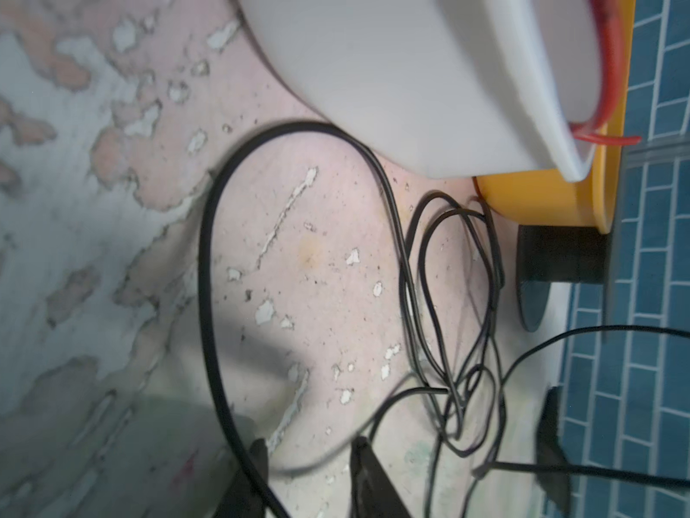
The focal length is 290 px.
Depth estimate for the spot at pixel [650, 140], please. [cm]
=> 70.6 cm
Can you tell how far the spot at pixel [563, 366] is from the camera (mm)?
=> 677 mm
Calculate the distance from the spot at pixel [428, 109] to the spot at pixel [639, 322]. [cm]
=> 78.4 cm
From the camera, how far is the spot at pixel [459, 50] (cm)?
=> 6.8 cm
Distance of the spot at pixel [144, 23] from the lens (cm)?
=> 6.8 cm
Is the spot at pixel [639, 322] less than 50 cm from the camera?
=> No
